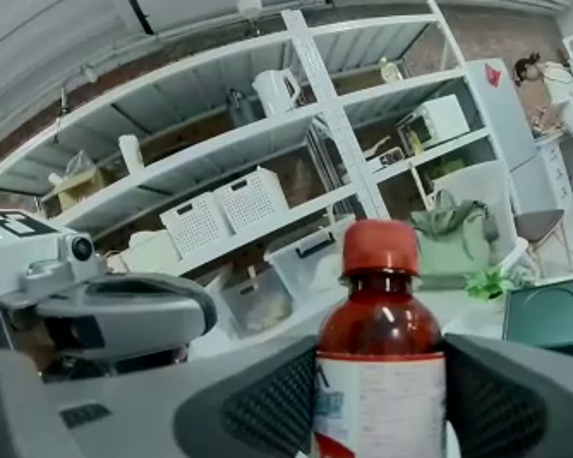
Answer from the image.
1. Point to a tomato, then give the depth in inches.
No tomato in this image.
